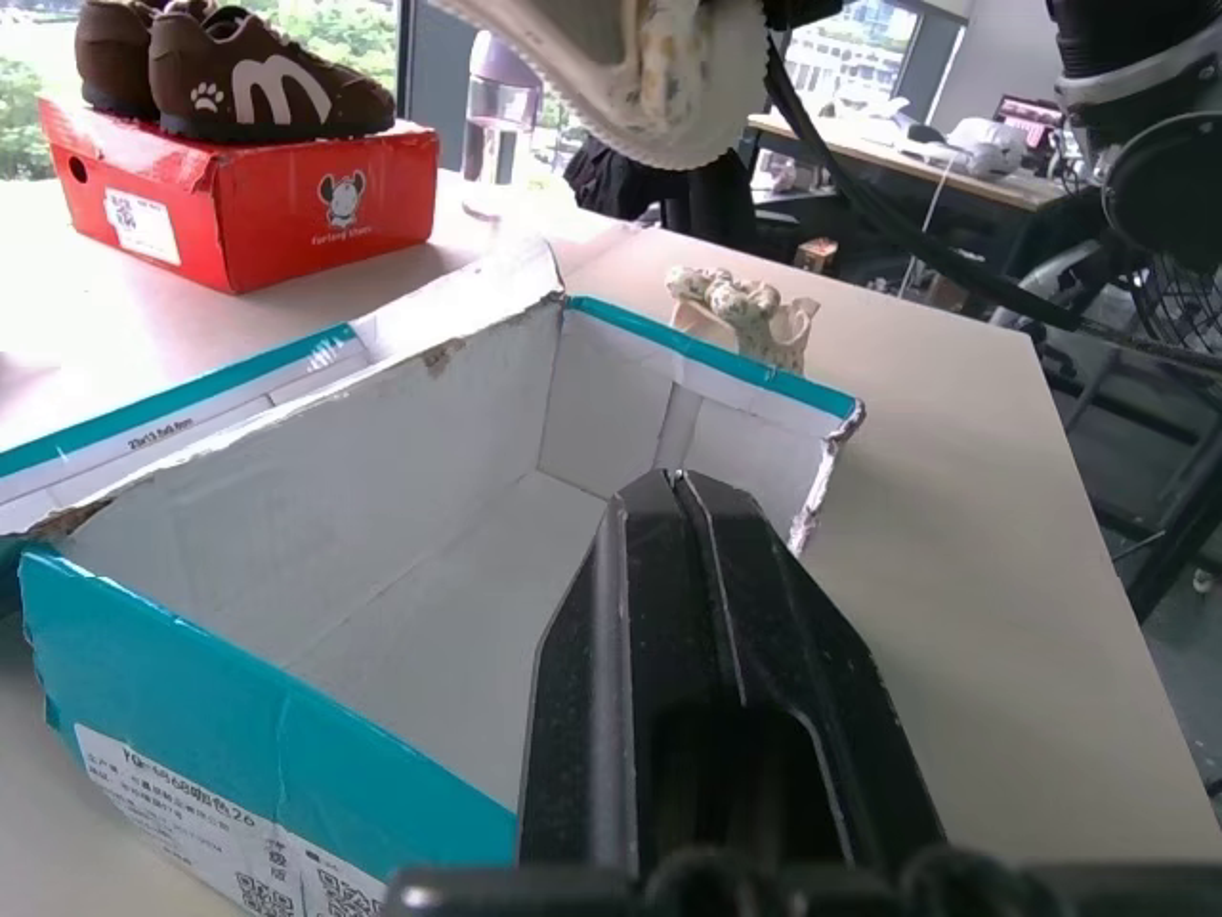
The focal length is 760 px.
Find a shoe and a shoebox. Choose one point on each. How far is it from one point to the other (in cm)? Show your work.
Shoe: at (231, 81), depth ≈ 42.2 cm
Shoebox: at (235, 218), depth ≈ 43.2 cm
Difference across the image ≈ 7.6 cm
Depth difference = 43.2 - 42.2 = 1.0 cm
Total distance = √(difference across the image² + depth difference²) = √(7.6² + 1.0²) = 7.7 cm
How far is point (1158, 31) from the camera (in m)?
0.26
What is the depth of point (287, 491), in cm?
20.4
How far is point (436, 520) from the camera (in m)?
0.27
